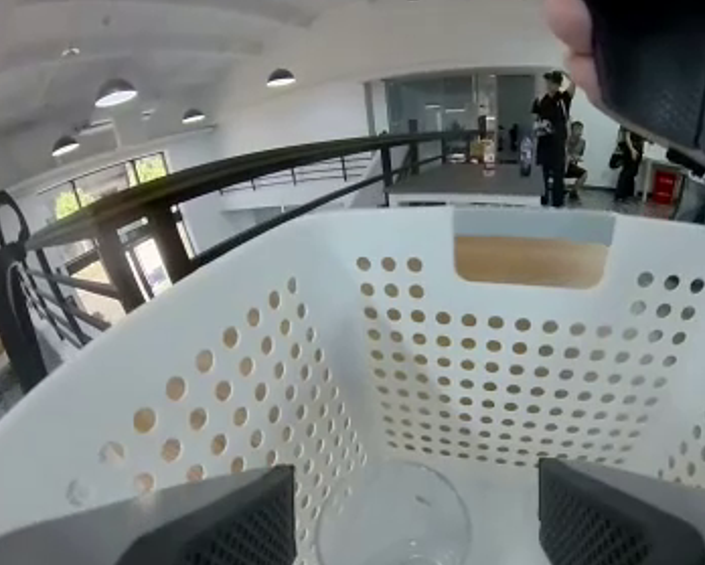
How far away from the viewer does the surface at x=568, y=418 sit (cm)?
17.0 cm

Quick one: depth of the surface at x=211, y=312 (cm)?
13.7 cm

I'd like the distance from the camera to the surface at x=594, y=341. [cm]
14.3 cm

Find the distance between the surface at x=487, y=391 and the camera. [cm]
19.3 cm

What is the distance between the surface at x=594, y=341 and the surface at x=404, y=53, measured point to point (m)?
7.098 m

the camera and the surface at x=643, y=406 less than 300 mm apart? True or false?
True

